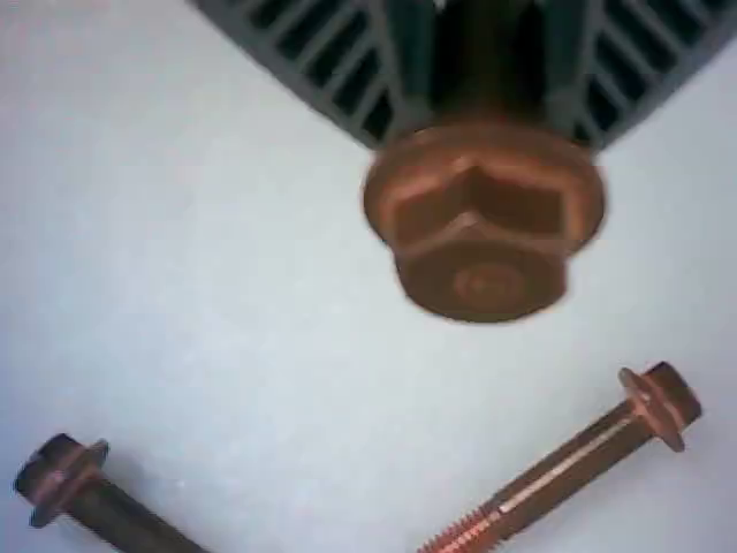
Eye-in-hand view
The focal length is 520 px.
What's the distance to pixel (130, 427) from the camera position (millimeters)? Around 268 mm.
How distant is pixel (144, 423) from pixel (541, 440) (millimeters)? Around 201 mm.
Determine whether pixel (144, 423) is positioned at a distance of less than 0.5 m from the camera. Yes.
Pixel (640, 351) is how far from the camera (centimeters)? Around 25.2 cm.
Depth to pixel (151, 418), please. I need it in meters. Around 0.267 m.
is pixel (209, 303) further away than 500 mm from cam No.
